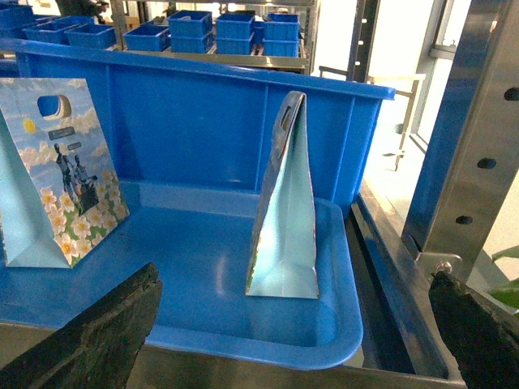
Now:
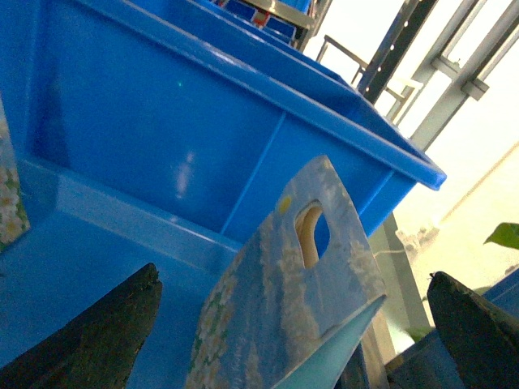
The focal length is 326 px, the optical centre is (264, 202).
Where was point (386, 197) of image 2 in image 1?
[360, 119]
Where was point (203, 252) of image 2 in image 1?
[246, 204]
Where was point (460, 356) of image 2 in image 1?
on the gripper
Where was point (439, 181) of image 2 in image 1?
[391, 92]
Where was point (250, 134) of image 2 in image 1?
[251, 109]
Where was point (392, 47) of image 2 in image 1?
[360, 42]
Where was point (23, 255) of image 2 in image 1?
[131, 227]
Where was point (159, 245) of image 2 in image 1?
[215, 209]
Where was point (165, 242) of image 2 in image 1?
[219, 206]
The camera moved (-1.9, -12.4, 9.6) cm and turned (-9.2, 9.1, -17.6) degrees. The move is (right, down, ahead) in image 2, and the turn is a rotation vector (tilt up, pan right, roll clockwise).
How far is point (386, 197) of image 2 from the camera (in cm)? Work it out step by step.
Same point in image 1: (360, 119)
Lens distortion: small
With the camera's turn undone = (360, 119) rotated by (9.2, -9.1, 17.6) degrees = (338, 92)
Parallax in y = 92 - 197 = -105 px
Pixels from centre = 92 - 202 = -110 px
Depth = (focal length * move down - pixels from centre * move ahead) / parallax = (326 * (-12.4) - (-110) * 9.6) / (-105) = (-4042.4 - (-1056)) / (-105) = -2986.4 / (-105) = 28.4 cm
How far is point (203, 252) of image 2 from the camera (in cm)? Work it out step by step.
Same point in image 1: (246, 204)
Lens distortion: small
With the camera's turn undone = (246, 204) rotated by (9.2, -9.1, 17.6) degrees = (202, 138)
Parallax in y = 138 - 252 = -114 px
Pixels from centre = 138 - 202 = -64 px
Depth = (focal length * move down - pixels from centre * move ahead) / parallax = (326 * (-12.4) - (-64) * 9.6) / (-114) = (-4042.4 - (-614.4)) / (-114) = -3428 / (-114) = 30.1 cm
